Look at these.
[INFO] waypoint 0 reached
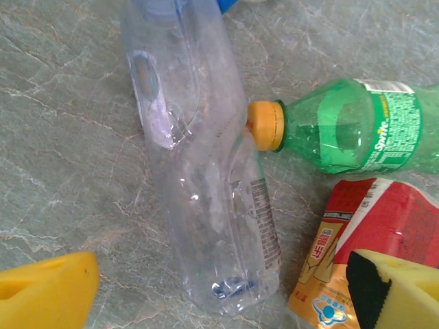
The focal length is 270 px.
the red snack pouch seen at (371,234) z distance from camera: 5.6 inches
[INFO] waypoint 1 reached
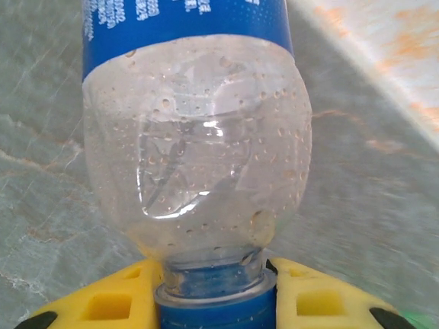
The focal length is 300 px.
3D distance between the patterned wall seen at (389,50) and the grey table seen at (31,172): 12.7 inches
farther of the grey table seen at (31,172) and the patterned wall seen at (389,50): The patterned wall
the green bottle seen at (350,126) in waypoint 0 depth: 5.9 inches
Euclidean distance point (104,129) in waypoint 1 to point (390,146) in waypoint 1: 10.2 inches
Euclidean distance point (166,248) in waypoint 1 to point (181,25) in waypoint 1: 1.9 inches
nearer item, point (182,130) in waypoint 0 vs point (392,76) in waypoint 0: Point (182,130) in waypoint 0
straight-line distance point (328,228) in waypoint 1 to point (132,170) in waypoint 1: 7.3 inches
